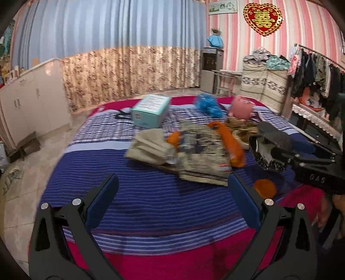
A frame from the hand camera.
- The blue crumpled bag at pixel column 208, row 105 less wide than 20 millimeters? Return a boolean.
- false
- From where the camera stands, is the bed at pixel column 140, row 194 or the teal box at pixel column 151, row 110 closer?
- the bed
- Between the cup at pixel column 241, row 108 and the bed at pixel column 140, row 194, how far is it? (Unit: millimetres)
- 342 millimeters
